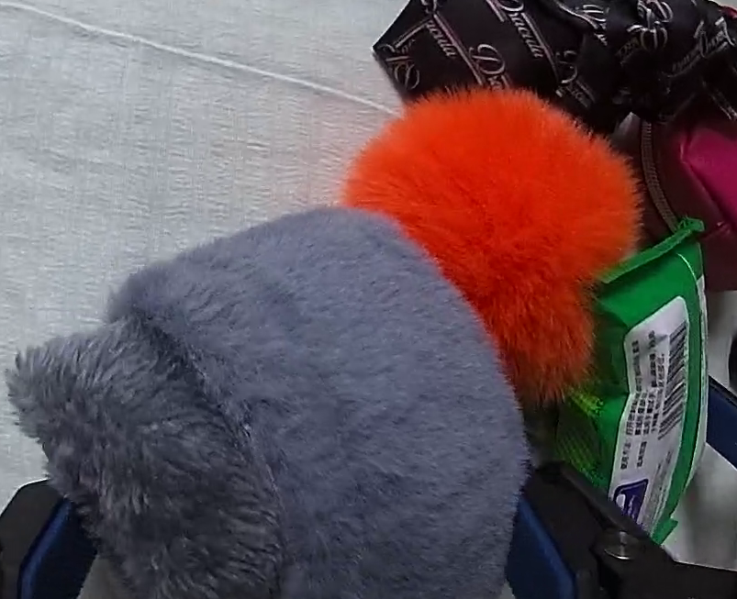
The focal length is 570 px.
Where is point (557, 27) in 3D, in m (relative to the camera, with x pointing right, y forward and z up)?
(0.047, 0.119, 0.064)

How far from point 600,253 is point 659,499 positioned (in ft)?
0.226

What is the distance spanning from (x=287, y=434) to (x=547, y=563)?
4.4 centimetres

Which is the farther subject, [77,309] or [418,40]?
[418,40]

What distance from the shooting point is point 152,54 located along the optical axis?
0.115 metres

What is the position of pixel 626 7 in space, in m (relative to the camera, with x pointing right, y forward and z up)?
(0.066, 0.116, 0.071)

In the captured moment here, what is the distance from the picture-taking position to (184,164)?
117mm

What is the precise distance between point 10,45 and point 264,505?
114 mm

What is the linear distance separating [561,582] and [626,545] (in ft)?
0.040

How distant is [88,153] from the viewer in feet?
0.357

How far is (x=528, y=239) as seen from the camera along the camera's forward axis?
97 mm

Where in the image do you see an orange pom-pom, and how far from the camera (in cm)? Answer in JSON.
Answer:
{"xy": [492, 228], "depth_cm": 9.7}

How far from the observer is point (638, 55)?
121 mm

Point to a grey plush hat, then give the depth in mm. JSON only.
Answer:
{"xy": [290, 439], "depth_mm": 71}

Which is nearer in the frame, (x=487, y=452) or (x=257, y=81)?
(x=487, y=452)

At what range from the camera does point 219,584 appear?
0.236 feet

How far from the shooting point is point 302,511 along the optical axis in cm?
7.1

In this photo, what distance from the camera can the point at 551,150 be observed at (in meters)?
0.098

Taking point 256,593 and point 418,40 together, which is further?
point 418,40
